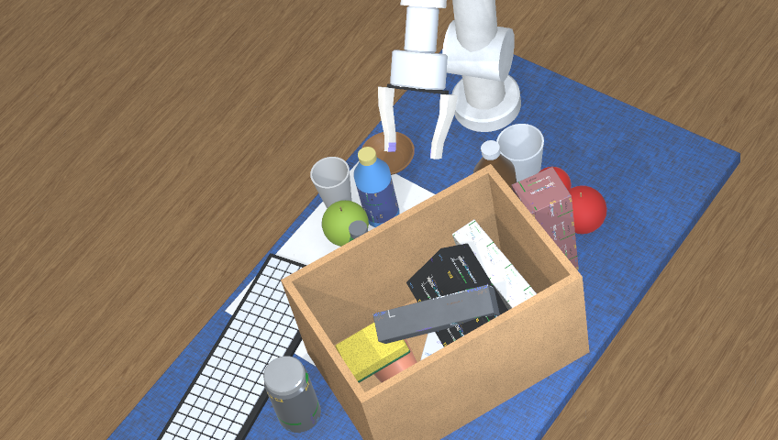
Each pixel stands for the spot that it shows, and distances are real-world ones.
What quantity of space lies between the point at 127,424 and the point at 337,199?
52.1 cm

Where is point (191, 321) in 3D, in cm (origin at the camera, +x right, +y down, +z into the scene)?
(-45.2, 23.2, 370.2)

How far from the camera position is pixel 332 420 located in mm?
2579

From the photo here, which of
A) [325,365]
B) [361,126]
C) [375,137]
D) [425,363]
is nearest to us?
[425,363]

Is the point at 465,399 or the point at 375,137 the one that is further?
the point at 375,137

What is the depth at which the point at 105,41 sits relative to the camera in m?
4.26

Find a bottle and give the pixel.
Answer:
(375, 188)

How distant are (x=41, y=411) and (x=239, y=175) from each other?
2.445 ft

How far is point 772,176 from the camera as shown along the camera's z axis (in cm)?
369.5

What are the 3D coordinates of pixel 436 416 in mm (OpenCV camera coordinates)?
(72, 301, 2474)

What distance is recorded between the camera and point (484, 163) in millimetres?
2594

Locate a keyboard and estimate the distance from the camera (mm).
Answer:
(239, 362), 2648 mm

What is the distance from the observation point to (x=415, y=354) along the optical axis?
8.609ft

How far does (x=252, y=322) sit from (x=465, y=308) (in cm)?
42.9

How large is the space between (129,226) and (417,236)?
148.3 centimetres

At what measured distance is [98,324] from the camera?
3.74 meters

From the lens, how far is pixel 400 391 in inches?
93.25

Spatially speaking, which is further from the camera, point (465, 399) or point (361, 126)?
point (361, 126)

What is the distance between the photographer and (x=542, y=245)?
2.47 meters
